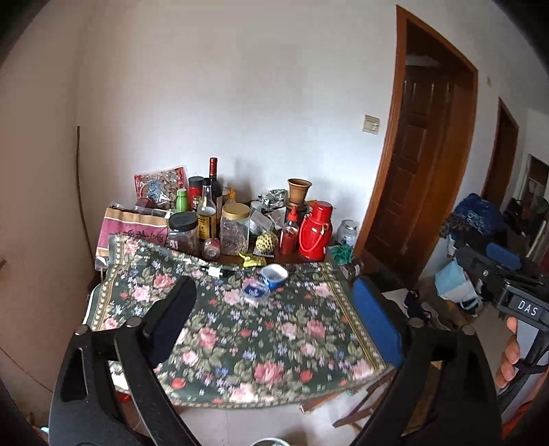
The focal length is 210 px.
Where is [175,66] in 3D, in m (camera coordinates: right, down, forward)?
(-0.370, -0.577, 0.566)

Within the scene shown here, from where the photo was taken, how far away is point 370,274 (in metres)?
1.67

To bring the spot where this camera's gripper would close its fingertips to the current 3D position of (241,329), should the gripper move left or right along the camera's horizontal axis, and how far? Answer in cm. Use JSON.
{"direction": "left", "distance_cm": 7.4}

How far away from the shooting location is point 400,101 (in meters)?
0.74

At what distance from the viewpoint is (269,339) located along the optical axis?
40.7 cm

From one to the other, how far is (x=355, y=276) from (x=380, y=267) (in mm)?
1040

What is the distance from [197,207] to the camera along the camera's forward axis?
656 millimetres

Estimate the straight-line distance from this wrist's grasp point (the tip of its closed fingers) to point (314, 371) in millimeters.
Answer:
354

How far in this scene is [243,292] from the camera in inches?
20.47

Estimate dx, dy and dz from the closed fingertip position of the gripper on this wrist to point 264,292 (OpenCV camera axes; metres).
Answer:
(-0.026, 0.153, 0.399)

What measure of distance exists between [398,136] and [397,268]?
117.2 cm

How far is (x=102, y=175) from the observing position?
0.68 meters

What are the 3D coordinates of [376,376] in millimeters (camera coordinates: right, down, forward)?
(242, 369, 352)

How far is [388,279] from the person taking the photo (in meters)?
1.61

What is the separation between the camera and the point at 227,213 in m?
0.59

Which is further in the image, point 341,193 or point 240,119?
point 341,193

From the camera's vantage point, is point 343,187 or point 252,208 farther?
point 343,187

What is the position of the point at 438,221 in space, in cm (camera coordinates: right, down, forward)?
(123.9, 0.4, 123.7)

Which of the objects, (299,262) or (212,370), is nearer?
(212,370)

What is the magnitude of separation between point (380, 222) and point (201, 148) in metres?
1.68

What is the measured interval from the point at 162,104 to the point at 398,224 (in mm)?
1862

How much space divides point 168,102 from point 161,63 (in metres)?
0.17

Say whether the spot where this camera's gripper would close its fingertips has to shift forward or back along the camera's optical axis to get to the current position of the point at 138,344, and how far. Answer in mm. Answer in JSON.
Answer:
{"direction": "back", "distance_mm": 75}

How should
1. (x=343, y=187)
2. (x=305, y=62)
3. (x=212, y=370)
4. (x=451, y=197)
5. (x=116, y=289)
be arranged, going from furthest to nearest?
(x=451, y=197) → (x=343, y=187) → (x=305, y=62) → (x=116, y=289) → (x=212, y=370)

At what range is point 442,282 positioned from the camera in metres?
1.04

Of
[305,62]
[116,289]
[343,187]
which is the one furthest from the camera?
[343,187]

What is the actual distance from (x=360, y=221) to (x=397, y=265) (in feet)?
3.21
